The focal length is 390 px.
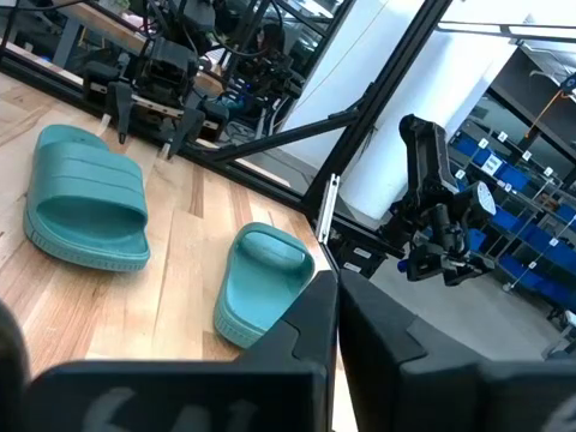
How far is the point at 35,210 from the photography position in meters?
0.34

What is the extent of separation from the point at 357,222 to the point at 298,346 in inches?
35.53

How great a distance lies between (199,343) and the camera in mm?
352

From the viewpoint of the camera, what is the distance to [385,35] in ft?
12.10

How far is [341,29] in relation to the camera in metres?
3.68

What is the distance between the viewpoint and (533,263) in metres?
4.45

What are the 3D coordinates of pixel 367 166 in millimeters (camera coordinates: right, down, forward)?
(874, -543, 4217)

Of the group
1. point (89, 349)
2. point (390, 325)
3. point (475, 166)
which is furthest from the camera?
point (475, 166)

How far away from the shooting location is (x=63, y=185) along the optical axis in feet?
1.17

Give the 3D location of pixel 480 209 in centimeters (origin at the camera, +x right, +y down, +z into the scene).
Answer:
(38.6, -1.3, 76.1)

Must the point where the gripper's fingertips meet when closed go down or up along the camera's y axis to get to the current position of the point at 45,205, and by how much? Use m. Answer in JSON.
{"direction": "up", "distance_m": 0.029}

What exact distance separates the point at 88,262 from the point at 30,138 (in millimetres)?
269

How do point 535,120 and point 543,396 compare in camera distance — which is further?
point 535,120

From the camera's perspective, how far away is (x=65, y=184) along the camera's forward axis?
35.8cm

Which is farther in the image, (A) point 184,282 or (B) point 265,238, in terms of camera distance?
(B) point 265,238

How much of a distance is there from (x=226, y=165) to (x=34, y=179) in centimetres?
44.6

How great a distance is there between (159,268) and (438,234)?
599 mm

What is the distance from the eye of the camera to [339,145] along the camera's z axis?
2.658 feet

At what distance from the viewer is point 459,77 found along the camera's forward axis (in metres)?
3.76

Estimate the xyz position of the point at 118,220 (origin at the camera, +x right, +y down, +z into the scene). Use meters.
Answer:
(-0.163, 0.004, 0.380)

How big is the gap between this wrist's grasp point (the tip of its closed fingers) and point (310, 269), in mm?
388

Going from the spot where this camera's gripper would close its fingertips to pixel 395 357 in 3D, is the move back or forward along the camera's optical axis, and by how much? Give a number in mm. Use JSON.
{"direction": "back", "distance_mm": 50}

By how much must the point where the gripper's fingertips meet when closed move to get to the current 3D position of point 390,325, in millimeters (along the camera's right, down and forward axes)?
(4, 0, -40)

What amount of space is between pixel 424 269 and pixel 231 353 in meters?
0.55

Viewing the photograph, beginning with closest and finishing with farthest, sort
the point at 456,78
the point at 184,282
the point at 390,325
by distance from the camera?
the point at 390,325
the point at 184,282
the point at 456,78

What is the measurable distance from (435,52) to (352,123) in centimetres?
350.7
